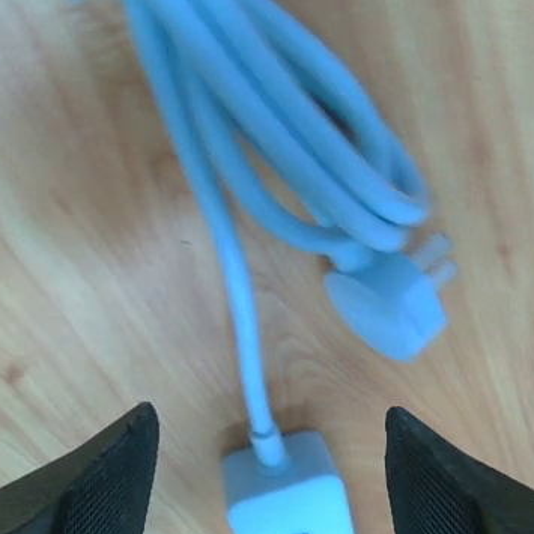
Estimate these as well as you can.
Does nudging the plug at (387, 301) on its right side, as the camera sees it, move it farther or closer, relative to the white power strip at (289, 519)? closer
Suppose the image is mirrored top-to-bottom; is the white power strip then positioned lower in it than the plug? no
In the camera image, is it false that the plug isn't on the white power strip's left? no
